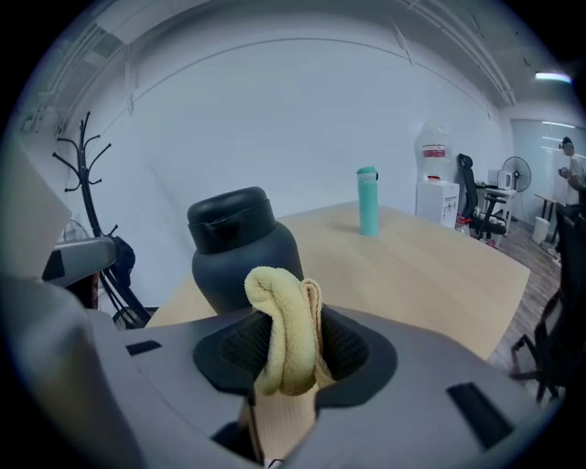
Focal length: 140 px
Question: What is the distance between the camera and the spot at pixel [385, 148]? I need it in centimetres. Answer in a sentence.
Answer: The depth of the spot at pixel [385, 148] is 90.4 centimeters.

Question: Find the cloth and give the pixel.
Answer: [286, 337]

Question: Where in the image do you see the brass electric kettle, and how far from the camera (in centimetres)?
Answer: I can't find the brass electric kettle in this picture.

